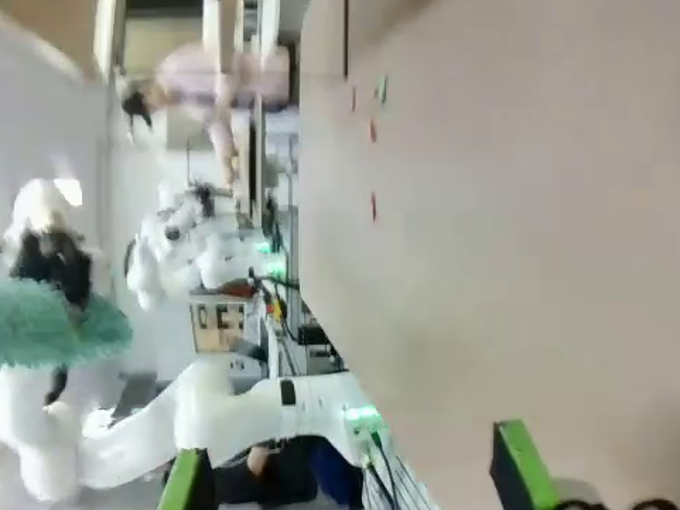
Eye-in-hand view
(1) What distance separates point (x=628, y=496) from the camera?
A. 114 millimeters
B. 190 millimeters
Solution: B. 190 millimeters
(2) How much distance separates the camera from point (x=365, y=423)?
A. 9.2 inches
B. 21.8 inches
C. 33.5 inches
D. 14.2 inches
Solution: C. 33.5 inches
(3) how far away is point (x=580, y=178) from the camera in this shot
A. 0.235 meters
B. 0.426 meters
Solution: A. 0.235 meters
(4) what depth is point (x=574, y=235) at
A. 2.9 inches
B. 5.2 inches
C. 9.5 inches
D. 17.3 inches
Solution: C. 9.5 inches
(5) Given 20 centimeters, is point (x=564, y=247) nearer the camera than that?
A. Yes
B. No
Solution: B. No
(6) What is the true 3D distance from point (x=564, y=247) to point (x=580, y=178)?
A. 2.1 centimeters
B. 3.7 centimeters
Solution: B. 3.7 centimeters
